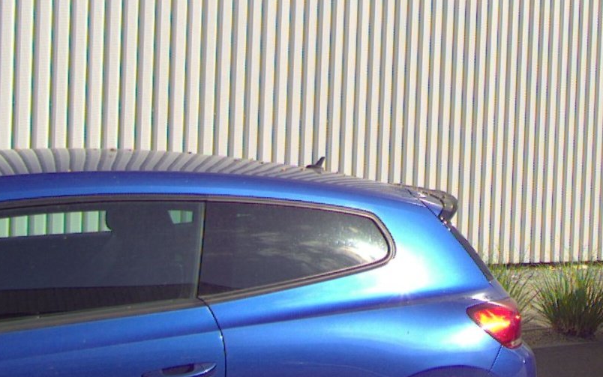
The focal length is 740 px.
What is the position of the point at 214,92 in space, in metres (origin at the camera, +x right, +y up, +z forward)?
(-0.83, 0.89, 7.13)

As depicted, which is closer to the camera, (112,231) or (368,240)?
(112,231)

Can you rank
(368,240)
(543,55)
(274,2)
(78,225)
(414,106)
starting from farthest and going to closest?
1. (543,55)
2. (414,106)
3. (274,2)
4. (368,240)
5. (78,225)

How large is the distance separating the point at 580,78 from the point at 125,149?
5425mm

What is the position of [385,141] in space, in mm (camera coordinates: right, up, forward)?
(906, 489, 7848)

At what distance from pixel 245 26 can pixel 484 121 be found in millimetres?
2947

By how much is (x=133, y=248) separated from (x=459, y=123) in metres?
6.20

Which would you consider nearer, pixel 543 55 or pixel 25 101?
pixel 25 101

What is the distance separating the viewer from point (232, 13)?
23.2 feet

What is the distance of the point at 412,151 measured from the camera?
7.98 metres

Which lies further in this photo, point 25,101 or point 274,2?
point 274,2

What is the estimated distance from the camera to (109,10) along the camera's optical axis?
21.9 feet

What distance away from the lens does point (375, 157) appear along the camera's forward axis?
782cm

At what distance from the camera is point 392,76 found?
7.80 meters

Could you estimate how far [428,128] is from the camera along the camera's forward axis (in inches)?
315

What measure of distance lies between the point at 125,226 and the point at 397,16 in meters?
6.00

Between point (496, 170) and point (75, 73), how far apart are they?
4.66 meters

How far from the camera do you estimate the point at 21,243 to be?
7.58ft

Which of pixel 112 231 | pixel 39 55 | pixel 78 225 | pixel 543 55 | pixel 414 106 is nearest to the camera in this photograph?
pixel 78 225

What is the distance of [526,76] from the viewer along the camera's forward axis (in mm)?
8465

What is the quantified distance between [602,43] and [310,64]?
155 inches

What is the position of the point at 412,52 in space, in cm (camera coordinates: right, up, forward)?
(120, 142, 789)

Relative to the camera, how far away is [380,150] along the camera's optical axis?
7.81 metres
